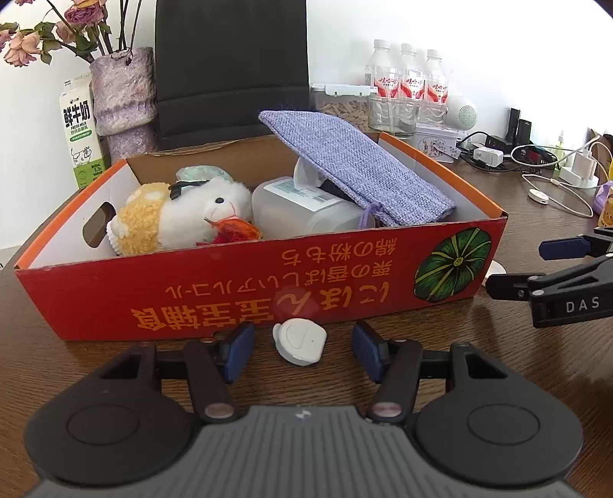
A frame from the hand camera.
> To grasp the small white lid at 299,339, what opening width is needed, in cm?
3.0 centimetres
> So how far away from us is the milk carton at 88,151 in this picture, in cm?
41.4 centimetres
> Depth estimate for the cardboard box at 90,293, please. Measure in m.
0.131 metres
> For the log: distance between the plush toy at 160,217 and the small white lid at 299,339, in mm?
139 millimetres
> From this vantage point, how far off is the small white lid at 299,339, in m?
0.156 metres
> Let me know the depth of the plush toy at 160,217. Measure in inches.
7.9 inches
